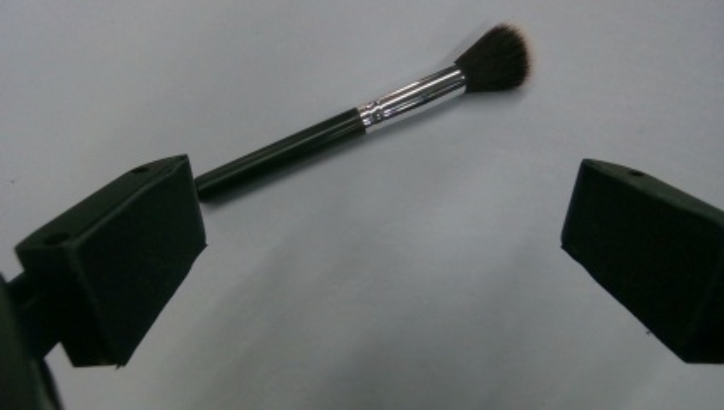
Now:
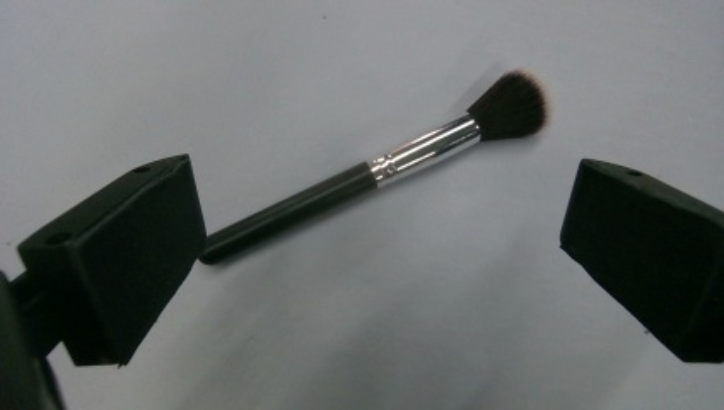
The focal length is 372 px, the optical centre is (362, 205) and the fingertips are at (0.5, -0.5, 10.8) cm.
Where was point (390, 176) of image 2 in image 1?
[378, 122]
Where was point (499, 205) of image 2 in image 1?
[484, 154]
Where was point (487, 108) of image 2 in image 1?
[473, 61]
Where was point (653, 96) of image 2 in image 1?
[635, 55]
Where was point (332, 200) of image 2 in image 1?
[321, 144]
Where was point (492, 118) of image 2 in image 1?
[478, 71]
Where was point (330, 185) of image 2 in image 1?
[320, 127]
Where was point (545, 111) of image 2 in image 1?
[528, 63]
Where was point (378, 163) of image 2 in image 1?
[367, 108]
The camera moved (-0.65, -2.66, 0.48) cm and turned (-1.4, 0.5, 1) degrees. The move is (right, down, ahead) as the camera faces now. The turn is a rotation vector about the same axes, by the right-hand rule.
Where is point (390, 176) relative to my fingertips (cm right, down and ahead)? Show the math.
Match in image 1: (378, 122)
Lens distortion: small
With the camera's turn undone = (378, 122) rotated by (1.4, -0.5, -1) degrees = (373, 112)
Parallax in y = 112 − 176 = -64 px
Pixels from centre = 112 − 205 = -93 px
Depth = (focal length × move down − pixels from centre × move ahead) / parallax = (372 × (-2.66) − (-93) × 0.48) / (-64) = (-989.52 − (-44.64)) / (-64) = -944.88 / (-64) = 14.8 cm
Right of the camera = (x − centre x) × depth / focal length = (390 − 362) × 14.8 / 372 = 1.1 cm
Down from the camera = (y − centre y) × depth / focal length = (176 − 205) × 14.8 / 372 = -1.2 cm
From the fingertips = (right, down, depth) − fingertips = (1.1, -1.2, 14.8) − (0.5, -0.5, 10.8) = (0.6, -0.7, 4.0) cm
Would closing now pinch that exact spot? no
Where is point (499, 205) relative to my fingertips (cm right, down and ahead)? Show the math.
Match in image 1: (484, 154)
Lens distortion: small
With the camera's turn undone = (484, 154) rotated by (1.4, -0.5, -1) degrees = (480, 143)
Parallax in y = 143 − 205 = -62 px
Pixels from centre = 143 − 205 = -62 px
Depth = (focal length × move down − pixels from centre × move ahead) / parallax = (372 × (-2.66) − (-62) × 0.48) / (-62) = (-989.52 − (-29.76)) / (-62) = -959.76 / (-62) = 15.5 cm
Right of the camera = (x − centre x) × depth / focal length = (499 − 362) × 15.5 / 372 = 5.7 cm
Down from the camera = (y − centre y) × depth / focal length = (205 − 205) × 15.5 / 372 = 0.0 cm
From the fingertips = (right, down, depth) − fingertips = (5.7, 0.0, 15.5) − (0.5, -0.5, 10.8) = (5.2, 0.5, 4.7) cm
Would closing now pinch that exact spot? no
